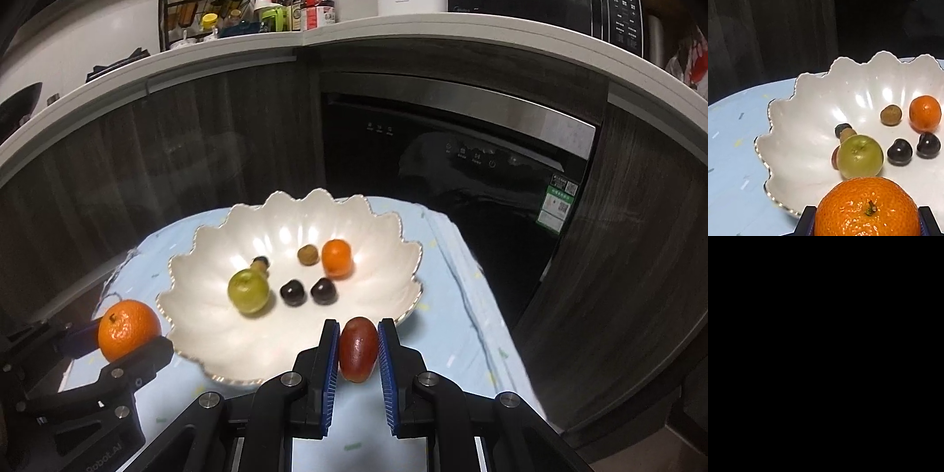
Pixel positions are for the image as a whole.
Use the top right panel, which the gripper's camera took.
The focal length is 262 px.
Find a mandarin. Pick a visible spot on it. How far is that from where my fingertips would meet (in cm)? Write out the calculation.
Where the fingertips would meet: pixel (863, 216), depth ≈ 13.1 cm
Mandarin: pixel (868, 229), depth ≈ 9.2 cm
Ahead = object depth − fingertip depth = 9.2 − 13.1 = -3.9 cm
Right of the fingertips ≈ 0.2 cm
Down from the fingertips ≈ -0.5 cm
Distance = √(ahead² + right² + down²) = √((-3.9)² + 0.2² + (-0.5)²) = 3.9 cm
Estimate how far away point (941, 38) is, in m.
0.51
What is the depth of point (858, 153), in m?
0.25
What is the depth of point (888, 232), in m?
0.09
